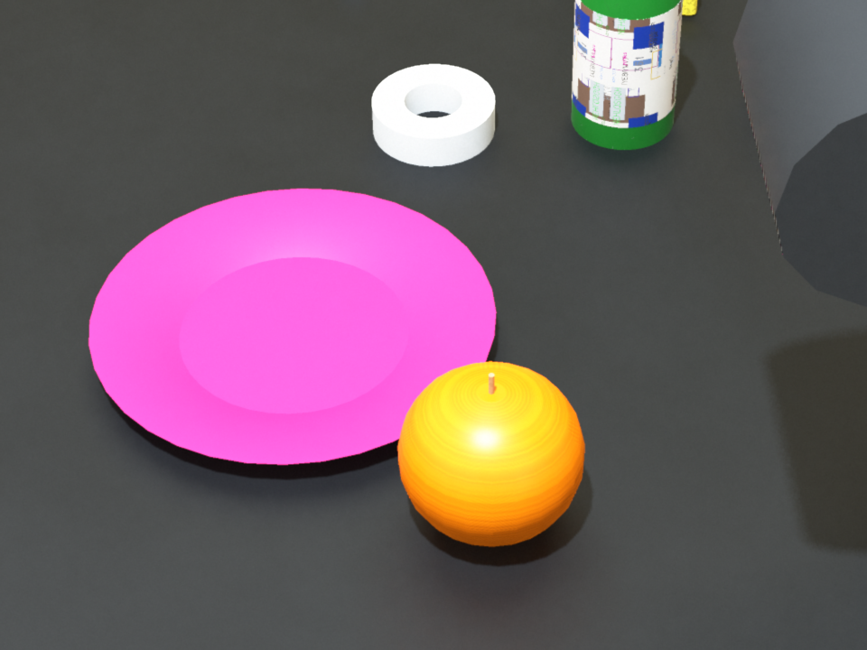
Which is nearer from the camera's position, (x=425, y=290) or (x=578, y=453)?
(x=578, y=453)

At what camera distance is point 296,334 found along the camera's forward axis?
3.306 ft

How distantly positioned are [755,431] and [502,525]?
153 millimetres

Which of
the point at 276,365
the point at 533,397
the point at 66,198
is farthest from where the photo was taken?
the point at 66,198

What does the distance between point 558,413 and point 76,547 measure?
0.222 metres

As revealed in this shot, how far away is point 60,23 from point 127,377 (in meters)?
0.322

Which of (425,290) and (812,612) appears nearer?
(812,612)

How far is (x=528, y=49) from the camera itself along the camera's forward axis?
1187mm

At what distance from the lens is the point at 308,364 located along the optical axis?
99.2 centimetres

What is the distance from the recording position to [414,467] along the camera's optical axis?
0.878 meters

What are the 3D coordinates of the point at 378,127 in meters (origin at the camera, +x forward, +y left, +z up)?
(1.114, 0.029, 0.106)

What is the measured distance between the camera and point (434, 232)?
1047 millimetres

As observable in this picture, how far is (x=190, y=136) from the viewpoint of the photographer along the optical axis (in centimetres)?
113.2

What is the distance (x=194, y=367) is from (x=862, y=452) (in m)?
0.317

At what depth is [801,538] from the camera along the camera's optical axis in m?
0.911

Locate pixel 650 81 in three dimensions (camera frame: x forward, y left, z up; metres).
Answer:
(1.089, -0.114, 0.128)

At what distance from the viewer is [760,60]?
745 mm

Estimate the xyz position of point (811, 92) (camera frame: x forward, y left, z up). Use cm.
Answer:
(70.5, -12.9, 7.9)

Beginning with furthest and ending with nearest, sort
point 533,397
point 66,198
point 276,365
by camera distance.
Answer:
point 66,198
point 276,365
point 533,397

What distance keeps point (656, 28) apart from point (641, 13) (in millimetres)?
14

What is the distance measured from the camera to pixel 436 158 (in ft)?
3.627

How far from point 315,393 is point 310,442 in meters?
0.041

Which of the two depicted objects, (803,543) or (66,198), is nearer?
(803,543)
